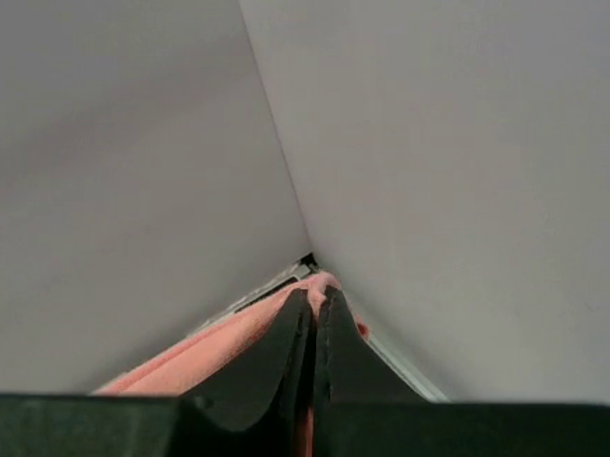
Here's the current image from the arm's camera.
depth order the spot at pixel (160, 164) vs the spot at pixel (381, 373) - farther = spot at pixel (160, 164)
depth order the spot at pixel (433, 171) vs the spot at pixel (231, 267) - farther = spot at pixel (231, 267)
depth order the spot at pixel (606, 162) vs the spot at pixel (167, 312) - farther = spot at pixel (167, 312)
depth reading for the spot at pixel (112, 336) (centimeters) = 79.0
